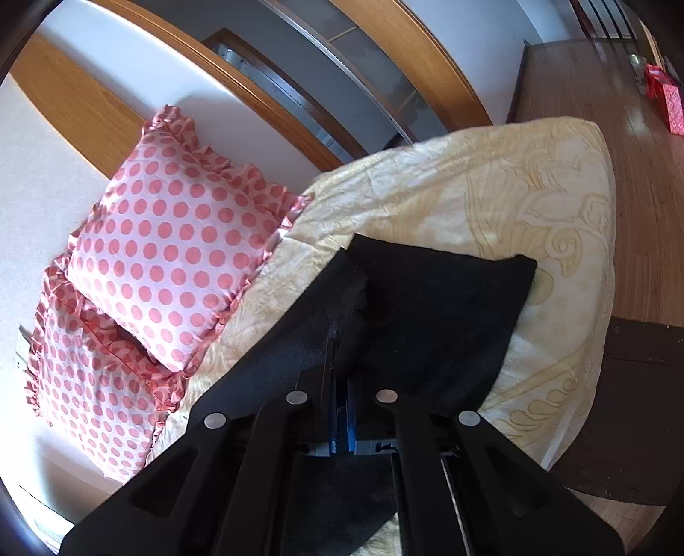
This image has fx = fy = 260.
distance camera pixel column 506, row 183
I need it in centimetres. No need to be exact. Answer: ~15cm
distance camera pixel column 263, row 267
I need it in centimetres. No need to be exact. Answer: ~42cm
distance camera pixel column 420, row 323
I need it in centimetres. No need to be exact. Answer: ~14cm
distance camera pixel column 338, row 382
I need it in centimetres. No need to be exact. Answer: ~9cm
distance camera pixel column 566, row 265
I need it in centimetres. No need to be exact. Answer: ~10cm
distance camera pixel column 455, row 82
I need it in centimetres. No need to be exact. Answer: ~96cm
